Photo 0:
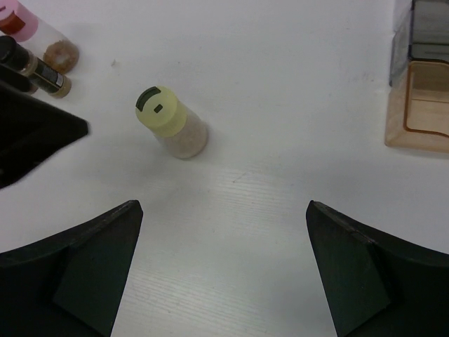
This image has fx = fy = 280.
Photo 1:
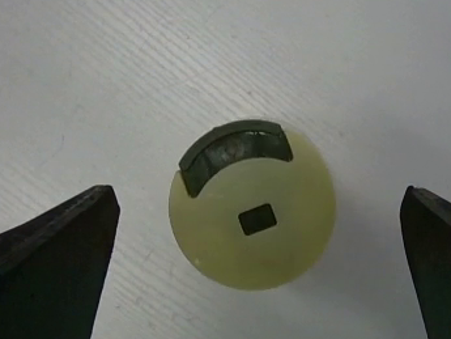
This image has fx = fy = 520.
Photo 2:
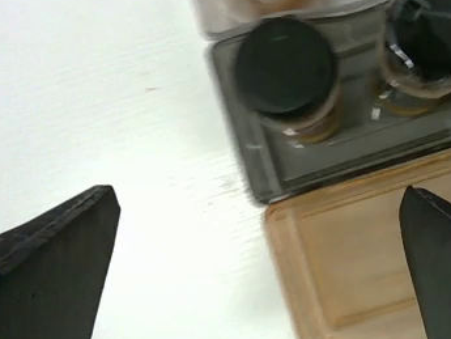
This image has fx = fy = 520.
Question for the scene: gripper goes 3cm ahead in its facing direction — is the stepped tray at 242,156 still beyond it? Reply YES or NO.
YES.
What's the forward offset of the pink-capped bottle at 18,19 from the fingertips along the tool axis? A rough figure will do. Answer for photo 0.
Approx. 30cm.
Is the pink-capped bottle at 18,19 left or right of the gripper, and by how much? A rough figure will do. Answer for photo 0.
Left by 27cm.
